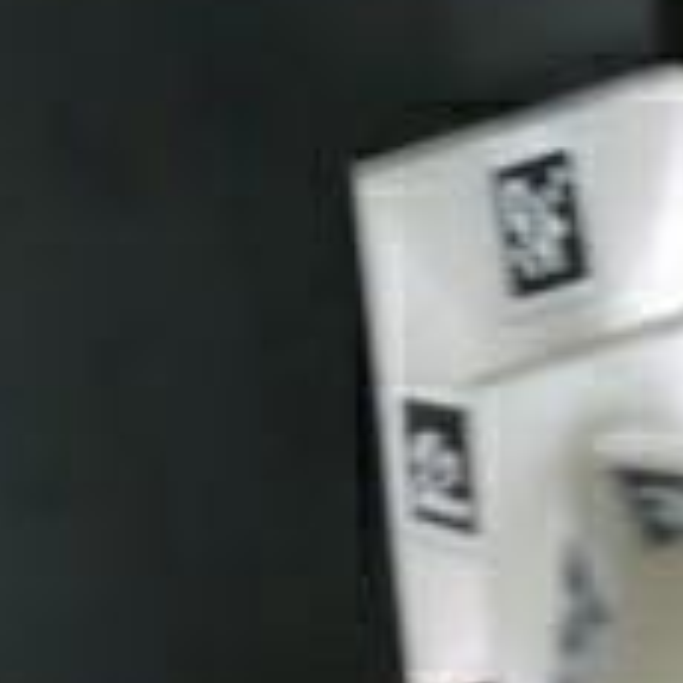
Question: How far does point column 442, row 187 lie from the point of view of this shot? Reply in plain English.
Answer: Along the camera's viewing axis, point column 442, row 187 is 23.5 cm out.

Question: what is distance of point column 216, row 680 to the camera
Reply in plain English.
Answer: Seen from the camera, point column 216, row 680 lies at a depth of 26.9 cm.

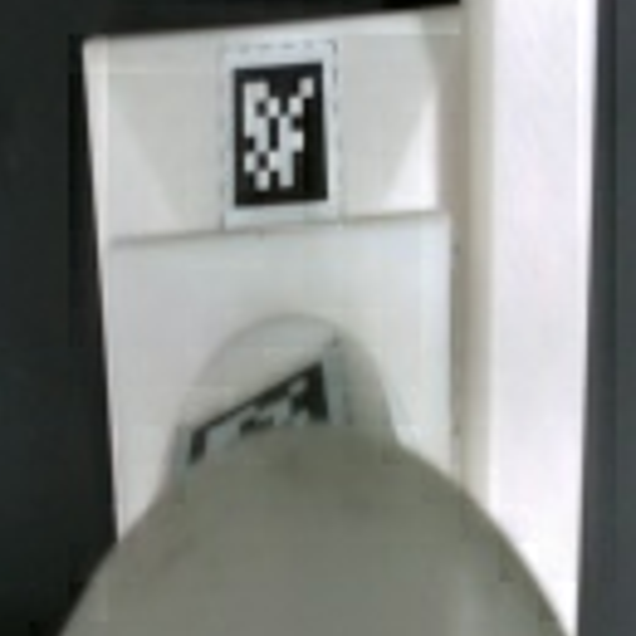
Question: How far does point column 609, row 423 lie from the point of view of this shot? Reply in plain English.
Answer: Along the camera's viewing axis, point column 609, row 423 is 20.7 cm out.

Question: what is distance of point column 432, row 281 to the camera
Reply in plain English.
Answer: Seen from the camera, point column 432, row 281 lies at a depth of 13.8 cm.

